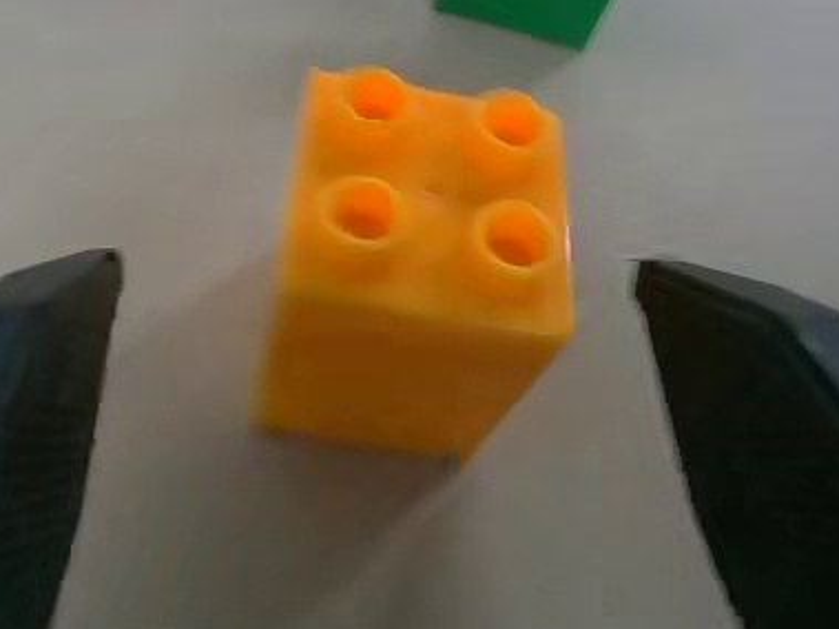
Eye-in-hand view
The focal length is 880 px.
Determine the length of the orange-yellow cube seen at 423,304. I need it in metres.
approx. 0.048 metres
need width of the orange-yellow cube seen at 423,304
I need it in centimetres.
approx. 3.1 centimetres
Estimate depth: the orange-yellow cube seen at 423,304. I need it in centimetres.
approx. 9.2 centimetres
